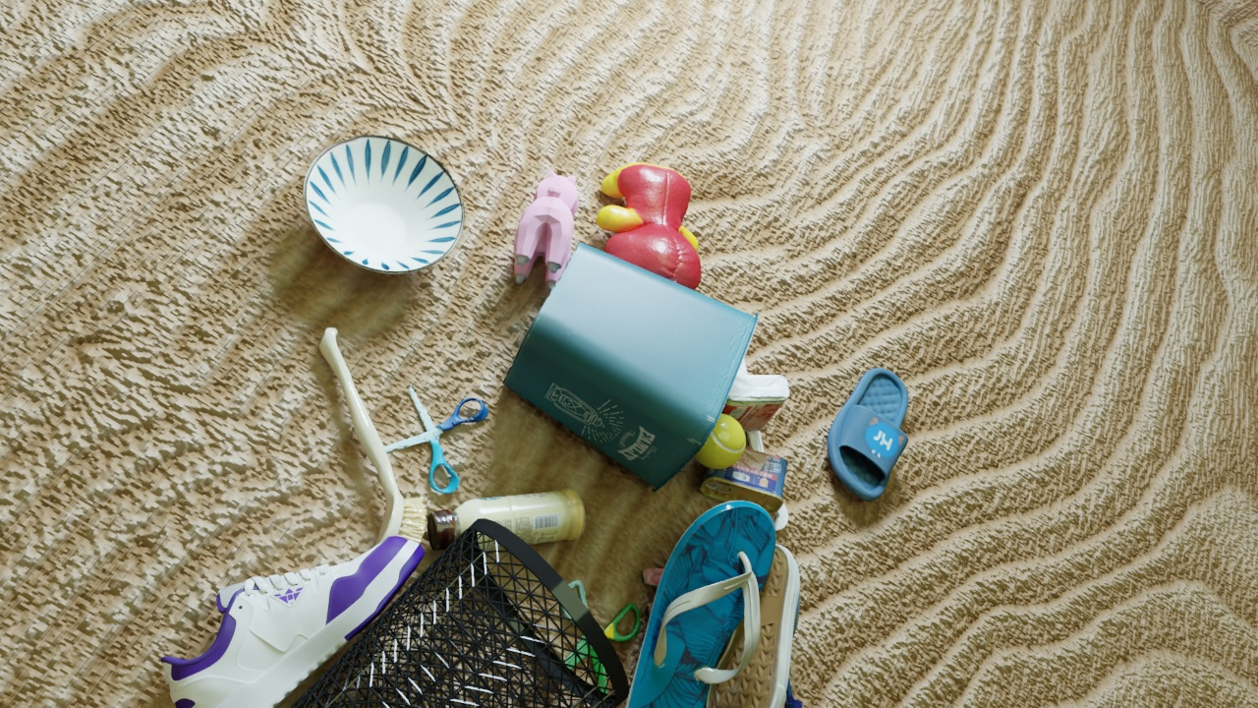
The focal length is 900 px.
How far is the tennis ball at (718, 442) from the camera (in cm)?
105.2
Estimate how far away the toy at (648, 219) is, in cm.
117.1
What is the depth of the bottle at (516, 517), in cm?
95.5
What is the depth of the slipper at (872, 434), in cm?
122.3
